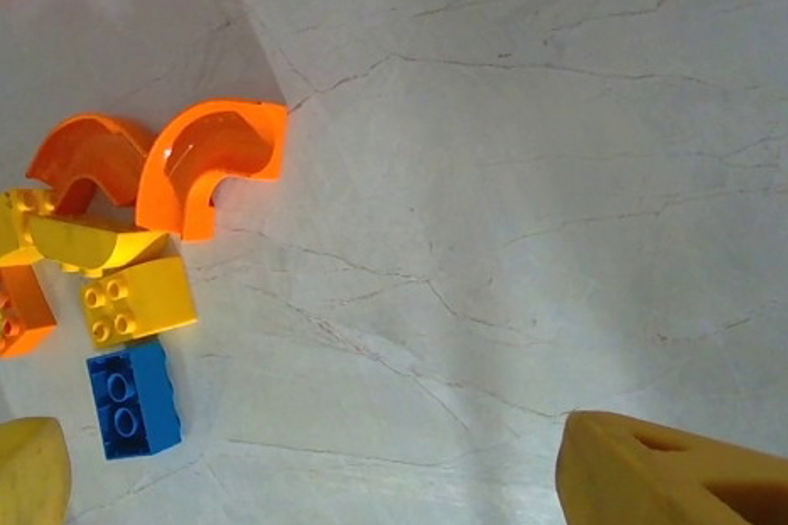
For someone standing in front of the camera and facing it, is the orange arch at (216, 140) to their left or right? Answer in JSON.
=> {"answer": "right"}
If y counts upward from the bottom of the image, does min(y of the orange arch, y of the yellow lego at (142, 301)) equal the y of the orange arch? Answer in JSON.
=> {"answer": "no"}
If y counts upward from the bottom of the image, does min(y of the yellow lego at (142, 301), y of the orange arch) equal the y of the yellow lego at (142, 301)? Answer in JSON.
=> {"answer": "yes"}
